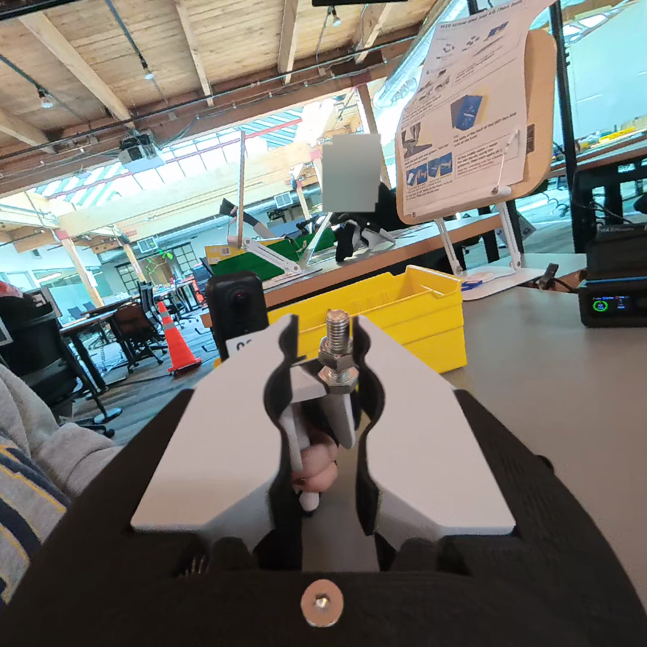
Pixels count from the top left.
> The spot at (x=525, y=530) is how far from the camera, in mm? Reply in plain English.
About 60 millimetres.
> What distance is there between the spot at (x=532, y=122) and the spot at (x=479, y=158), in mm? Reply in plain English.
Just about 95 millimetres.
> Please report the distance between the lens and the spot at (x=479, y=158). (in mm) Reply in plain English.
667 millimetres or so.
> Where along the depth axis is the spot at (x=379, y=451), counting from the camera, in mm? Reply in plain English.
About 75 millimetres.
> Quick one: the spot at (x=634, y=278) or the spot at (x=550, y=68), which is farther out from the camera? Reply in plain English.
The spot at (x=550, y=68) is further.
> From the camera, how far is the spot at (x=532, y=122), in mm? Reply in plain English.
Estimated at 586 millimetres.
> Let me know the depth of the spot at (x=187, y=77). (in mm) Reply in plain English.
The spot at (x=187, y=77) sits about 5272 millimetres away.
